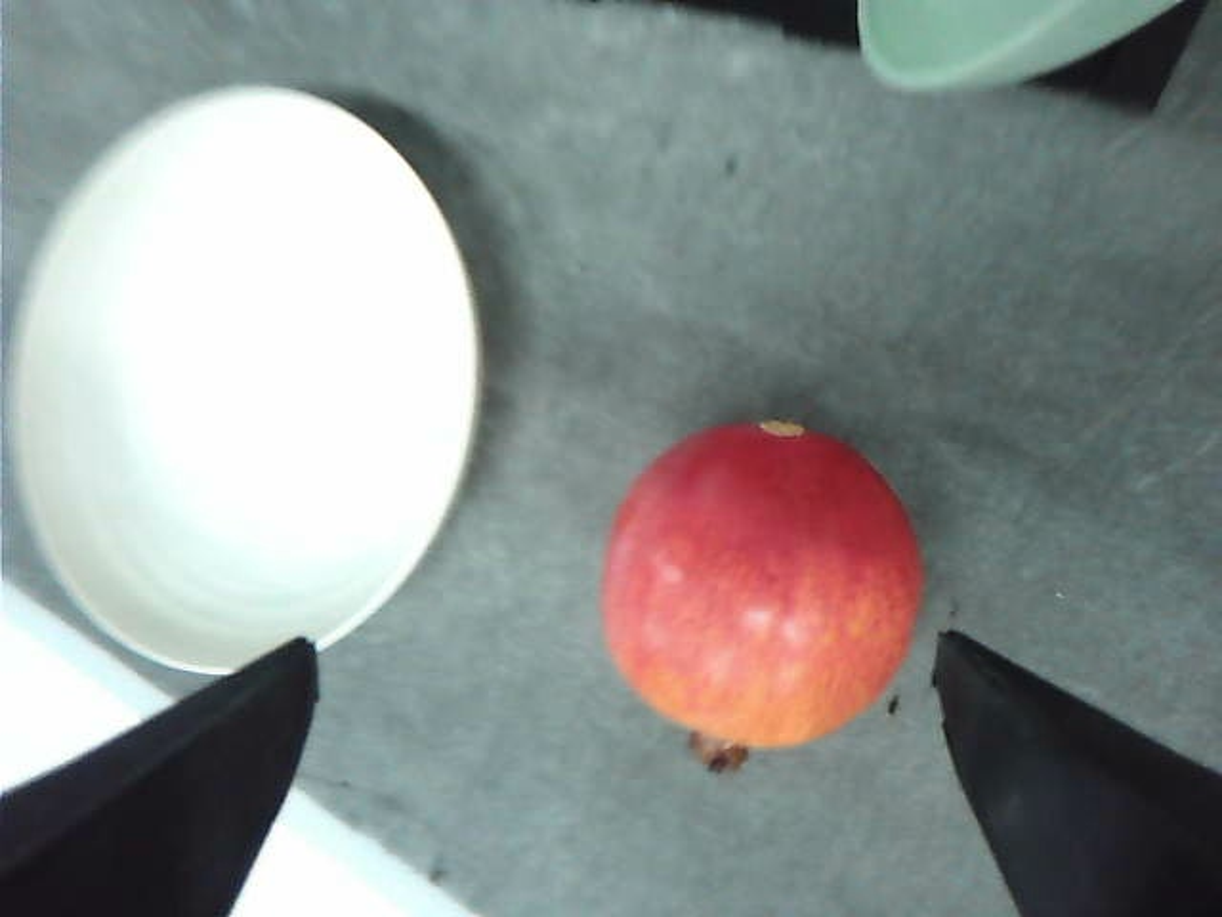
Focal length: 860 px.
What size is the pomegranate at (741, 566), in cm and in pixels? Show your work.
Real span ≈ 7.7 cm
Edge pixels: (646, 468), (872, 701)
Span in the image = √((872 - 646)² + (701 - 468)²) = 325 px
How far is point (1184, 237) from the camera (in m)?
0.224
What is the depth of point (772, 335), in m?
0.259
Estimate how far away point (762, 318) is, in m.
0.261
